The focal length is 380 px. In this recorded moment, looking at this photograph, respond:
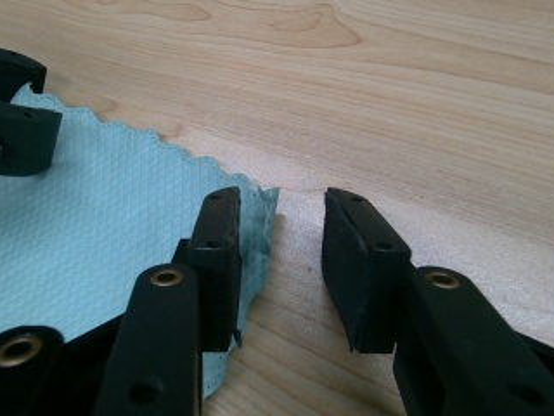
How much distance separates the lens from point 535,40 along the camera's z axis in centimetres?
13.8

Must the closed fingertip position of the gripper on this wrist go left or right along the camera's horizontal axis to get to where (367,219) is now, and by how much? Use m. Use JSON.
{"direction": "right", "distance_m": 0.018}

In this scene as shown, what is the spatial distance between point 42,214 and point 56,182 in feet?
0.037

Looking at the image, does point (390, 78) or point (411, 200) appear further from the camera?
point (390, 78)

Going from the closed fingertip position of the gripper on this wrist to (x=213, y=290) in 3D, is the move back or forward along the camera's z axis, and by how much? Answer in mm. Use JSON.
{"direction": "back", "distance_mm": 40}

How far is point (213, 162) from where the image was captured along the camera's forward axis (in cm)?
12.1

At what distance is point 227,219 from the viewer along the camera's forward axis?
80 millimetres

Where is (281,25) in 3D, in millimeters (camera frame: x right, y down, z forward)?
(2, -76, 157)

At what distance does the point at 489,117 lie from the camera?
127 millimetres

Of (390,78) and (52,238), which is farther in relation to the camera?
(390,78)

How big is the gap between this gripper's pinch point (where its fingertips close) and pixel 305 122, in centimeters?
4.4

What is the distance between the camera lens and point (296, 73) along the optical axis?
14.5 cm

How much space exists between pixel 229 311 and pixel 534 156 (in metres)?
0.105

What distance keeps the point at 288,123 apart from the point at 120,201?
63 millimetres

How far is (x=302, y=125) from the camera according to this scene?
0.440 feet

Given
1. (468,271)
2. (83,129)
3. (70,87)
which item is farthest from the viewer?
(70,87)

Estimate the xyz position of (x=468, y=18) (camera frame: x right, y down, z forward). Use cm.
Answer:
(7.2, -7.2, 14.6)

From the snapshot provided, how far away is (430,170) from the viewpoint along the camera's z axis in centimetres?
12.1

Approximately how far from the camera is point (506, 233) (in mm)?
110

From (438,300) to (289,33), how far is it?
12.7 cm

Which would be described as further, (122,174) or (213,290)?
(122,174)

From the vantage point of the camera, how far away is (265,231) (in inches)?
4.32

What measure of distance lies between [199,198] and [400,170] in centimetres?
6.4

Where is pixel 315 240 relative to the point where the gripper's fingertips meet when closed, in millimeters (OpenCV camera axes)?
(10, 3, 3)

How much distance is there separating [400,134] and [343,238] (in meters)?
0.061

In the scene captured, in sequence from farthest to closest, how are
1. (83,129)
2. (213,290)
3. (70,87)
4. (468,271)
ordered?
(70,87), (83,129), (468,271), (213,290)

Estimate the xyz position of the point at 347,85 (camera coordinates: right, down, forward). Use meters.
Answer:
(0.025, -0.045, 0.139)
